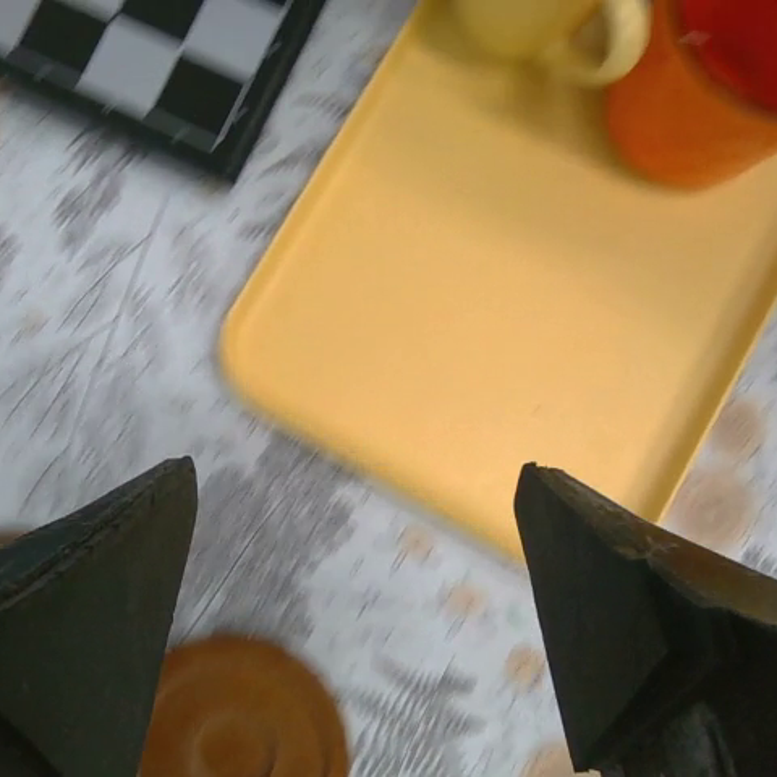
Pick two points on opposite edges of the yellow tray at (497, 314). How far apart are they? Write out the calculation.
True size ≈ 22.1 cm
Edge pixels: (342, 133), (745, 356)
Size in the image = √((745 - 342)² + (356 - 133)²) = 461 px
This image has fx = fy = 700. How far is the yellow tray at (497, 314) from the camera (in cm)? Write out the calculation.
Depth = focal length × true size / size in the image = 700 × 22.1 / 461 = 33.6 cm
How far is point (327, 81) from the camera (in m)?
0.346
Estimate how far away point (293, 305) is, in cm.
33.4
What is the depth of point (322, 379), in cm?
33.1
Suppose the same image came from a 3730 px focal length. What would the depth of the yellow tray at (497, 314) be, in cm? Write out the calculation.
Depth = focal length × true size / size in the image = 3730 × 22.1 / 461 = 178.8 cm
